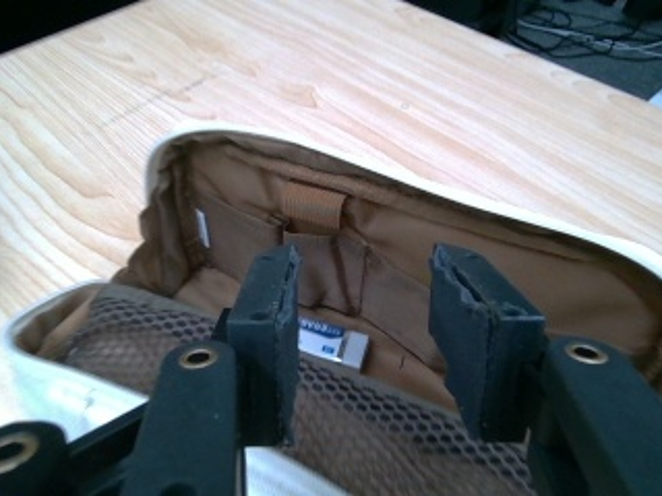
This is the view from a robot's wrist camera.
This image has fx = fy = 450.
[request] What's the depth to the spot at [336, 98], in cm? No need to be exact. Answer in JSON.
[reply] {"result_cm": 35}
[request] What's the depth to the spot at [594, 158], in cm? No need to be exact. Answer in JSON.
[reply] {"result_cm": 31}
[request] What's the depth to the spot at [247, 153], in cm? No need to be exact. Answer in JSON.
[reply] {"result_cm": 17}
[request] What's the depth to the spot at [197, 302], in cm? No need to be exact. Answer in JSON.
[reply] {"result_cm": 23}
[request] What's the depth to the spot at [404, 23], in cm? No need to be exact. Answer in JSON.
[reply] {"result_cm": 42}
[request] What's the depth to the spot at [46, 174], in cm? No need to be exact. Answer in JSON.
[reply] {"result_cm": 30}
